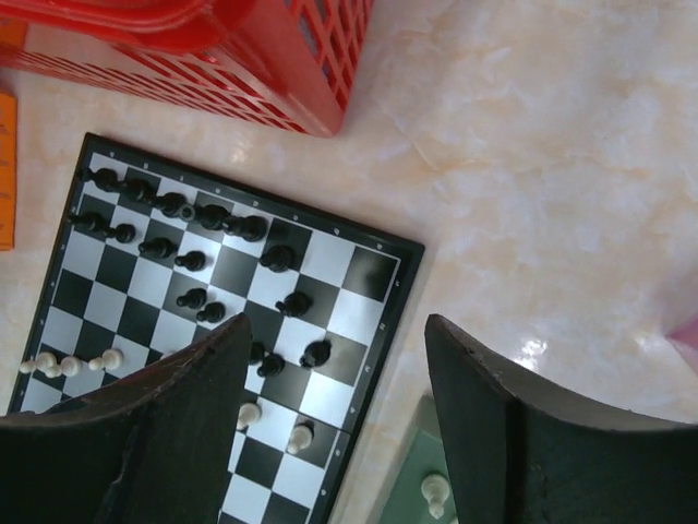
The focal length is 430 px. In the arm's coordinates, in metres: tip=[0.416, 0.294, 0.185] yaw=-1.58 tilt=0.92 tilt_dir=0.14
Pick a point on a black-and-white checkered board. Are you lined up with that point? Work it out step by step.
Black-and-white checkered board: at (110, 295)
Where the gripper would land if lowered vertically: (380, 302)
Error right in the image ~ -0.212 m
Error up in the image ~ 0.001 m
Image right, in the arm's axes = (cos(yaw), sin(yaw)) = (cos(-1.58), sin(-1.58)) = (-0.009, -1.000)
Image up, in the arm's axes = (-sin(yaw), cos(yaw)) = (1.000, -0.009)
Move = error right * image right + error up * image up = -0.212 * (-0.009, -1.000) + 0.001 * (1.000, -0.009) = (0.003, 0.212) m
New position = tip + move = (0.416, 0.294) + (0.003, 0.212) = (0.419, 0.506) m
Distance to move = sqrt(0.003**2 + 0.212**2) = 0.212 m
Lined up (within 0.02 m)? 0.212 >= 0.02, so no
